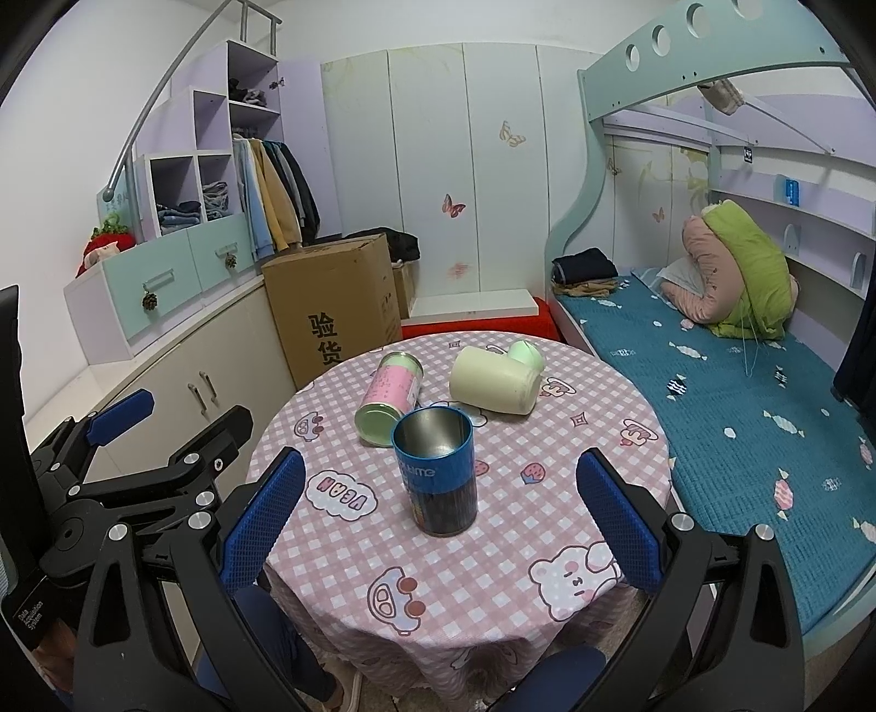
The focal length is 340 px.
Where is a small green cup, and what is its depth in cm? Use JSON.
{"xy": [526, 354], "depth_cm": 46.8}
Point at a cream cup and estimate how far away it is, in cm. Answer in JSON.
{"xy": [496, 381], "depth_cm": 41.2}
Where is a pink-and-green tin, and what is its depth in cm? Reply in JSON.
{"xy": [390, 397], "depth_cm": 39.5}
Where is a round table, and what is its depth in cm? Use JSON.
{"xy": [493, 548], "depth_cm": 26.9}
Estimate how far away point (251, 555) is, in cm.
6.6
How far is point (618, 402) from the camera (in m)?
0.422
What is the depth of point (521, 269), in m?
1.781
